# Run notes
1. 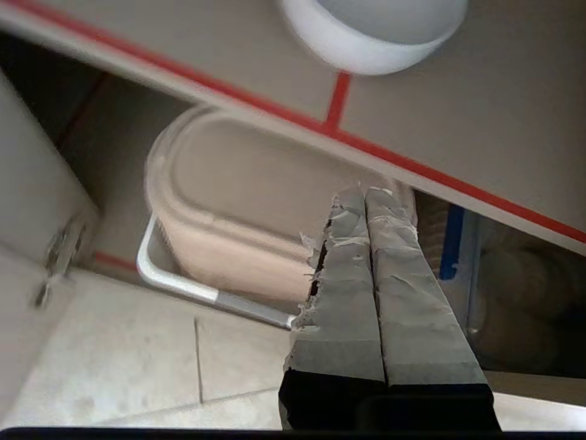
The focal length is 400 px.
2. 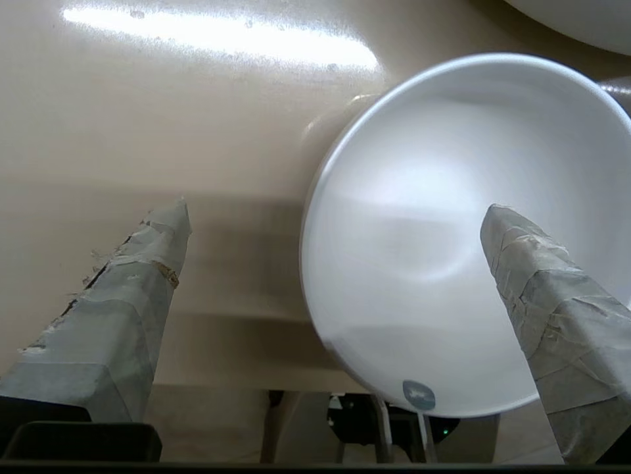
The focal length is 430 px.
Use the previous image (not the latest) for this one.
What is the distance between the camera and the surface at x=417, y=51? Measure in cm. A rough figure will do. ~21 centimetres
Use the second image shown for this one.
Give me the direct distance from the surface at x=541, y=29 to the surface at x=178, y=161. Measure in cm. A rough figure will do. ~16 centimetres
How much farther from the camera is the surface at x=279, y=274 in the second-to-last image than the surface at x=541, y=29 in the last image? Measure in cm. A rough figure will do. 18 centimetres
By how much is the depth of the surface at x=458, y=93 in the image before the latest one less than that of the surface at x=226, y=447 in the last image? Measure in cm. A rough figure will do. 97 centimetres
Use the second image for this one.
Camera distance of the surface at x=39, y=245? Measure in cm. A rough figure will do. ~17 centimetres
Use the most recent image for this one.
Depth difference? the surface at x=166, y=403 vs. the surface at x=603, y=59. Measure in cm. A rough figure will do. ~102 centimetres
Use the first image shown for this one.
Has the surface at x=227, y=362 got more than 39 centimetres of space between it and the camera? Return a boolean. true
